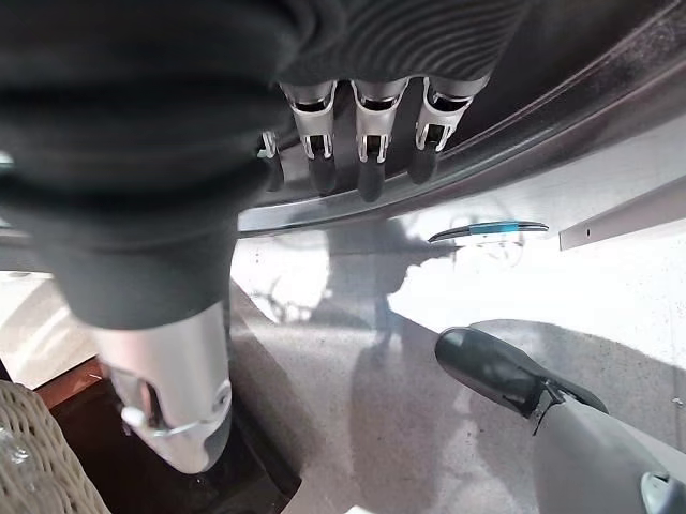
How big is the depth gap between pixel (674, 305) and pixel (210, 434) (centimeters)? Format: JSON
=> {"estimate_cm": 32.1}
Is pixel (583, 306) farther from the camera than pixel (513, 17), or is it the other way around? Format: JSON
=> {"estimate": "pixel (583, 306)"}
Can you measure pixel (94, 324) to pixel (513, 17) (centimeters)? Format: JSON
=> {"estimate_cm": 10.6}
Not the pixel distance, the real one: how far is pixel (563, 163) from pixel (210, 434) (centimeters)? Format: JSON
=> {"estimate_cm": 17.3}
How far does the camera sit from pixel (261, 300) (centimeters)? Format: JSON
=> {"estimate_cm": 66.7}
Identify whichever of pixel (563, 163) and pixel (94, 324) lies farther from the camera. Format: JSON
=> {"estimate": "pixel (563, 163)"}
